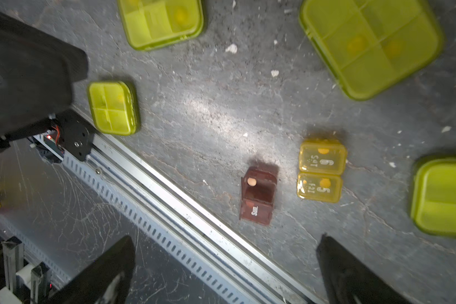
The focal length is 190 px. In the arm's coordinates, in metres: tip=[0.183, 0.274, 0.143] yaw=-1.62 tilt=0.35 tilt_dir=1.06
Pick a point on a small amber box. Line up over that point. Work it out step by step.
Small amber box: pixel (321, 171)
Where the gripper would land: (268, 148)
Gap right in the image ≈ 0.055 m
Gap up in the image ≈ -0.007 m
Image right, in the arm's axes = (cos(yaw), sin(yaw)) = (cos(-1.62), sin(-1.62)) = (-0.049, -0.999)
Image up, in the arm's axes = (-sin(yaw), cos(yaw)) = (0.999, -0.049)
Move = gap right × image right + gap up × image up = 0.055 × (-0.049, -0.999) + (-0.007) × (0.999, -0.049) = (-0.010, -0.055) m
Goal = tip + move = (0.183, 0.274) + (-0.010, -0.055) = (0.173, 0.219) m
Length of the move = √((-0.010)² + (-0.055)²) = 0.056 m
Lined up to begin with (within 0.02 m)? 0.056 ≥ 0.02, so no
